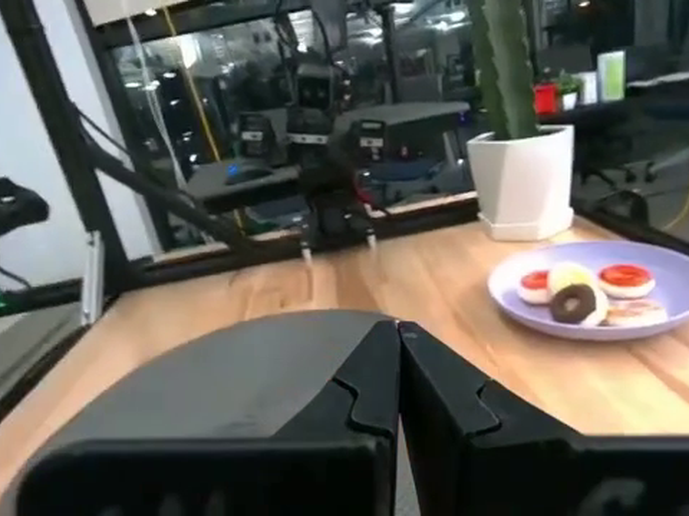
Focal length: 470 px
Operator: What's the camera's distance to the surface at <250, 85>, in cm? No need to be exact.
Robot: Around 352 centimeters
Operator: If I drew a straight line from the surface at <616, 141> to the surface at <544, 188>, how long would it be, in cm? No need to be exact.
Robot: Around 354 centimeters
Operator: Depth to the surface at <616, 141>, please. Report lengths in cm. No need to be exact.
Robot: Around 354 centimeters
